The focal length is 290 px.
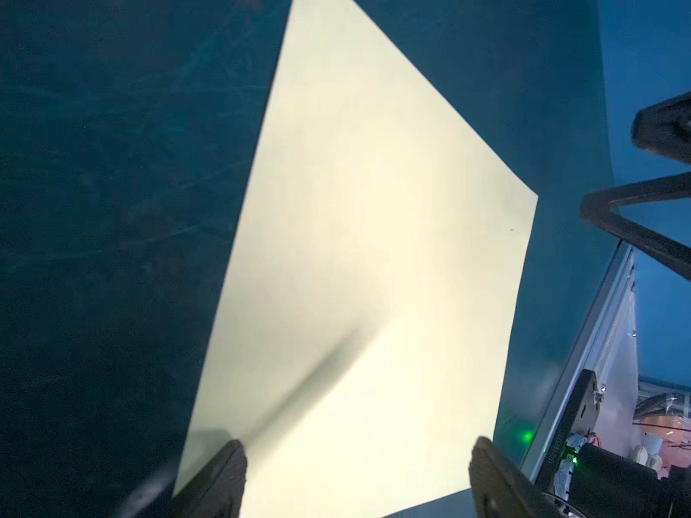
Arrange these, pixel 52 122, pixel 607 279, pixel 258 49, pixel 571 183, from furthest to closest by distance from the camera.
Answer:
1. pixel 607 279
2. pixel 571 183
3. pixel 258 49
4. pixel 52 122

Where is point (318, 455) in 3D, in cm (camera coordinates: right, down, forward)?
(-1.1, 7.6, 11.7)

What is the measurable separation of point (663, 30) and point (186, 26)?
1.271ft

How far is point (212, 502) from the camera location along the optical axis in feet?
0.228

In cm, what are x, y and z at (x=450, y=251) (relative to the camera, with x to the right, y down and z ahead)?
(5.8, -0.3, 15.7)

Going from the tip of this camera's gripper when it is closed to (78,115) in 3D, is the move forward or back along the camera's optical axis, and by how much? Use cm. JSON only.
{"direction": "back", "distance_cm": 1.8}

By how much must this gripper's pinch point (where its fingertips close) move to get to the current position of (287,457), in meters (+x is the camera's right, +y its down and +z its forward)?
(-0.025, 0.016, 0.017)

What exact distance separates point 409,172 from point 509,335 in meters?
0.146

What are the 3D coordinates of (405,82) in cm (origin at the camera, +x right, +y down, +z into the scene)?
(2.7, -7.3, 13.1)

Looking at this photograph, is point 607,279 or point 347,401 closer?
point 347,401

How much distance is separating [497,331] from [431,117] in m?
0.137

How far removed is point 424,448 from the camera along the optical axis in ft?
0.510

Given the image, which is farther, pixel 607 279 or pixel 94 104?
pixel 607 279

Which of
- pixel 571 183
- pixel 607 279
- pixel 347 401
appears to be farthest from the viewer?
pixel 607 279

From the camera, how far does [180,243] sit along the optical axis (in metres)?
0.086

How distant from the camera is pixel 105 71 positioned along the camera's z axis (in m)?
0.076

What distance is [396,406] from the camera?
0.140 meters

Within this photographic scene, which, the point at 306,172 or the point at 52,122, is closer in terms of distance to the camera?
the point at 52,122

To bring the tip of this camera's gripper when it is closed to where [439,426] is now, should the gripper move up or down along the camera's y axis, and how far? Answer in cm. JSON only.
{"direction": "down", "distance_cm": 3.6}

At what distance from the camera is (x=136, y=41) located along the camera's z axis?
0.079m

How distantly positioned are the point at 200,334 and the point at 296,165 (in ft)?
0.198

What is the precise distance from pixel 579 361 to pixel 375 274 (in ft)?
1.069

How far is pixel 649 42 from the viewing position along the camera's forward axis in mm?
262

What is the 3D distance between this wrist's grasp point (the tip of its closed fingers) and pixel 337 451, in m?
0.038

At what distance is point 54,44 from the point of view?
7.1 centimetres

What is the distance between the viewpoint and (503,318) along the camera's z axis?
0.645 feet

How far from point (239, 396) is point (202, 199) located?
0.200 ft
